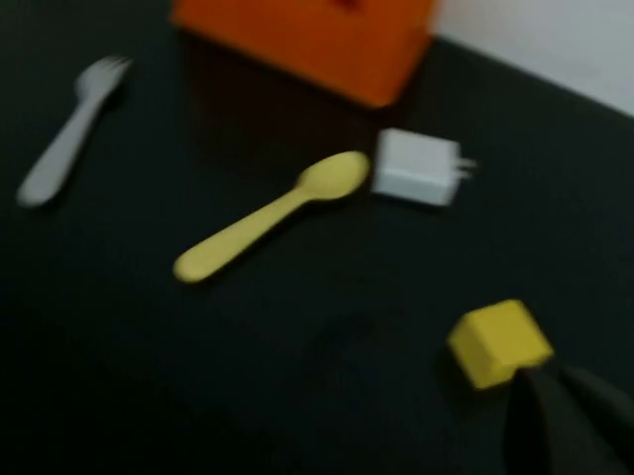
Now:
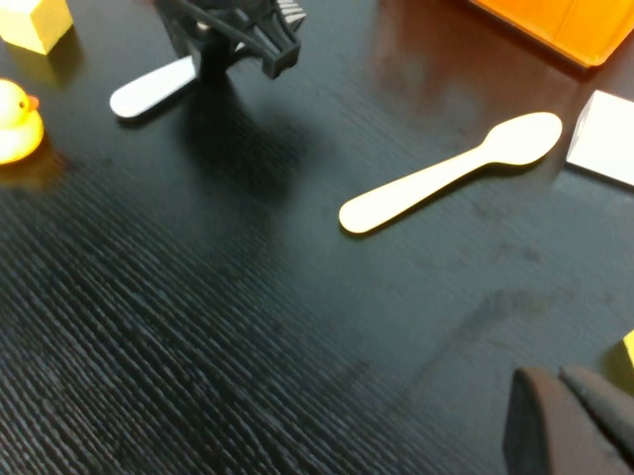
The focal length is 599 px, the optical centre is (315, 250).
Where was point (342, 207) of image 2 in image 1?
[176, 260]
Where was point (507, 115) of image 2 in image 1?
[317, 157]
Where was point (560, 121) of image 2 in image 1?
[364, 156]
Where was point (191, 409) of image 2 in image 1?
out of view
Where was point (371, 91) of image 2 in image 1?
[191, 148]
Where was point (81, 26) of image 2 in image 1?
out of view
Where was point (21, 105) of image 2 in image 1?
out of view
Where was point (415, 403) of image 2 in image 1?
[274, 436]
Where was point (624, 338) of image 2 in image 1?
[446, 339]
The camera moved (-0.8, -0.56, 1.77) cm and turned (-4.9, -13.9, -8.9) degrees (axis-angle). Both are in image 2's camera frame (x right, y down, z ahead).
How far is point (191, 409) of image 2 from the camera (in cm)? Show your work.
Same point in image 1: out of view, so can't triangulate
Estimated depth ~ 31.3 cm
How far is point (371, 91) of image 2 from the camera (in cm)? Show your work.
Same point in image 1: (191, 148)
Lens distortion: small
With the camera's turn undone = (191, 148) rotated by (4.9, 13.9, 8.9) degrees = (358, 90)
Disparity in x = 358 - 371 = -13 px
Pixels from centre = 358 - 315 = 43 px
Depth = (focal length * move right - pixels from centre * move ahead) / disparity = (599 * (-0.8) - 43 * 1.77) / (-13) = (-479.2 - 76.11) / (-13) = -555.31 / (-13) = 42.7 cm
